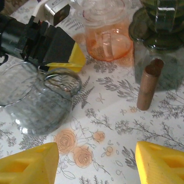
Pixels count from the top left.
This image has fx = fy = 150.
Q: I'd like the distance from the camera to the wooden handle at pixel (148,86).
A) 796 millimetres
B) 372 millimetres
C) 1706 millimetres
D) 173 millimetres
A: D
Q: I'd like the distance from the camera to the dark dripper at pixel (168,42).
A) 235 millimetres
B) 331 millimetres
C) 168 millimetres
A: C
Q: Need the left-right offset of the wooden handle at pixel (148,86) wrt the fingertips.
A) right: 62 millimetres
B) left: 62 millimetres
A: A
